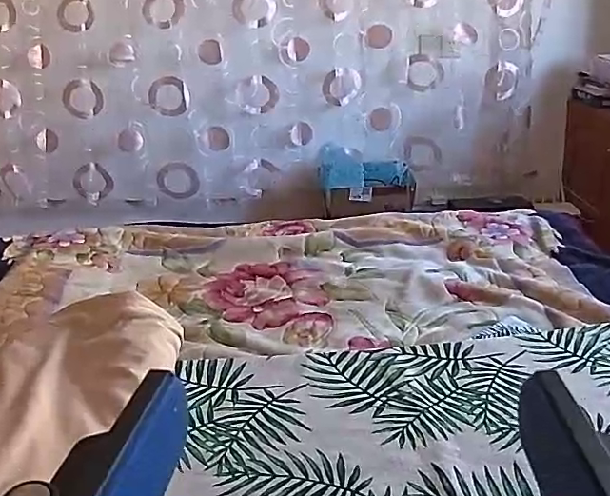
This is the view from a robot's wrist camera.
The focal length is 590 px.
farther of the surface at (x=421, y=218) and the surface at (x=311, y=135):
The surface at (x=311, y=135).
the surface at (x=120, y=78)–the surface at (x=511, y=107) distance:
1.5 metres.
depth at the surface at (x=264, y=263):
1.3 metres.
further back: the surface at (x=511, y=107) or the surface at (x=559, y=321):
The surface at (x=511, y=107).
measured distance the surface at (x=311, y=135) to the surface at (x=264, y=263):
0.9 metres.
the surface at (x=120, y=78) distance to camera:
1.9 metres.
